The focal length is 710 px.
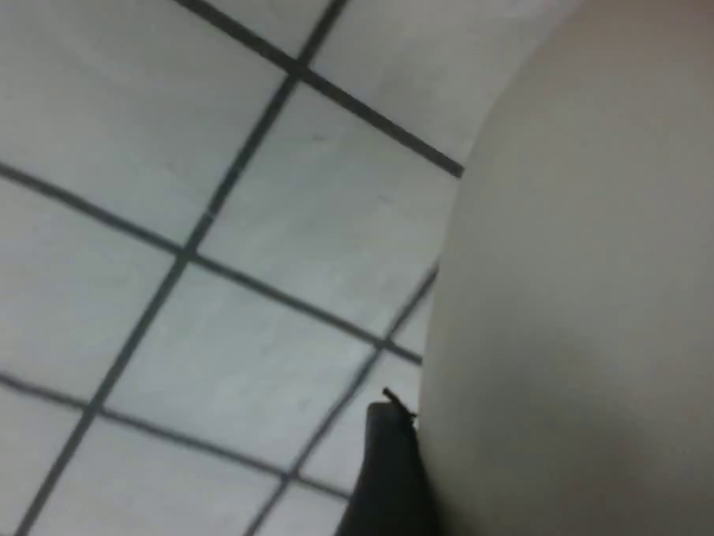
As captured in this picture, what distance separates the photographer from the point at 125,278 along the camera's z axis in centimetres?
13.7

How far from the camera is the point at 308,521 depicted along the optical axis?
17.7cm

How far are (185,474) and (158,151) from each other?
7.7cm

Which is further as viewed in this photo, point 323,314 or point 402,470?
point 323,314

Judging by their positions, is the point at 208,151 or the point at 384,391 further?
the point at 384,391

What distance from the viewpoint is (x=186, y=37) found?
0.393 feet

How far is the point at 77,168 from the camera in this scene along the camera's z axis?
125 millimetres

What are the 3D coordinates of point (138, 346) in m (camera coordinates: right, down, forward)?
(-0.045, 0.016, 0.144)

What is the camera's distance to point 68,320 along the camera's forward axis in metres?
0.138

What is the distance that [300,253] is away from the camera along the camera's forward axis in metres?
0.145

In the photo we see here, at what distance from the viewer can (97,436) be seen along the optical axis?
0.496 ft

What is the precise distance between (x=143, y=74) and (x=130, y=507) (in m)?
0.099

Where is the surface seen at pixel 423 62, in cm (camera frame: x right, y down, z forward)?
(1.2, -3.8, 13.3)

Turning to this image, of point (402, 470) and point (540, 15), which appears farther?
point (540, 15)

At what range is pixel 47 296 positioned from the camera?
135mm

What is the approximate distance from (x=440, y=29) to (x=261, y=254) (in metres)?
0.054
